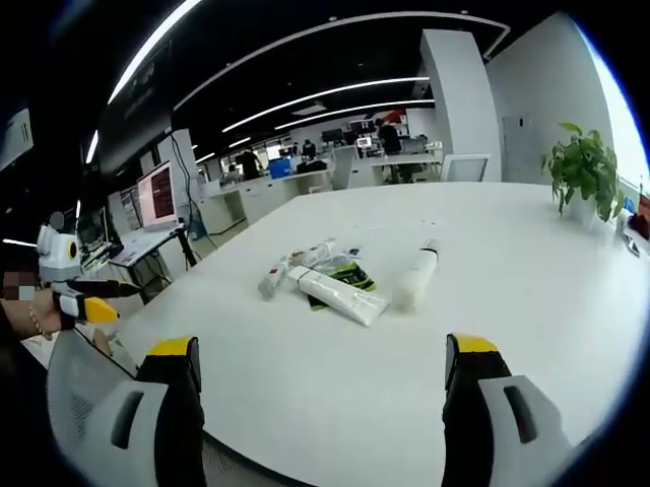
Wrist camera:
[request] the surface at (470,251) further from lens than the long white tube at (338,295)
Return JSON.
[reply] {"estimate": true}
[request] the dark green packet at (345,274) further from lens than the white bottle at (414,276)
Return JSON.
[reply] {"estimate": true}
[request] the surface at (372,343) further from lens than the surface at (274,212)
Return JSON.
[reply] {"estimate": false}
